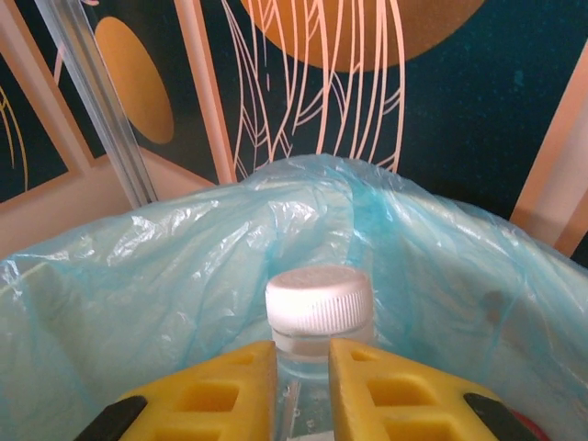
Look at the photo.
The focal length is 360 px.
Prompt: Do you think point column 273, row 263 or point column 551, row 190 is closer to the camera?
Response: point column 273, row 263

Prompt: So how far away from us is the white cap at column 321, row 301 in this picture?
Response: 9.8 centimeters

Prompt: Verify: point column 239, row 81 has smaller depth from the camera than point column 423, row 44. Write 1 for yes and 0 for no.
Response: 0

Prompt: How far back is point column 152, row 61 relative to point column 536, row 71, as seen by the camera?
Response: 24.7 centimeters

Prompt: distance from camera to point column 396, row 18?
Response: 23.3 centimeters

